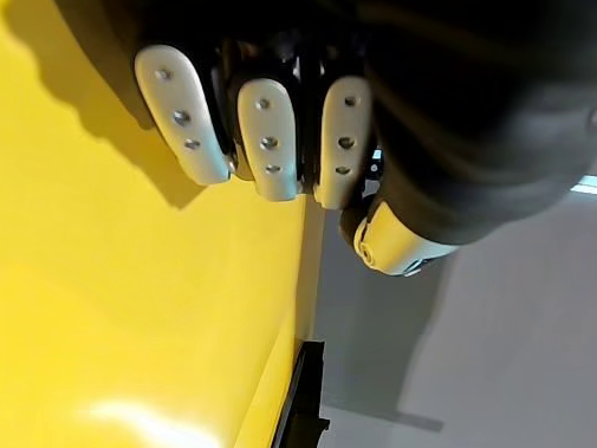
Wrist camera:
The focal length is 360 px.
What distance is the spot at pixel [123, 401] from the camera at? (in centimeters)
around 11.6 cm

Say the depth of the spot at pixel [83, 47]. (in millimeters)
around 84 mm

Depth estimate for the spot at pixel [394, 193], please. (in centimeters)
around 7.3 cm

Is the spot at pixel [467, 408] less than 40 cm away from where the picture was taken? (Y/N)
N

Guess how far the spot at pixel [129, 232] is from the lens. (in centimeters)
around 10.7 cm

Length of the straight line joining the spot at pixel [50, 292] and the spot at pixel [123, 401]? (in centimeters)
around 5.2 cm

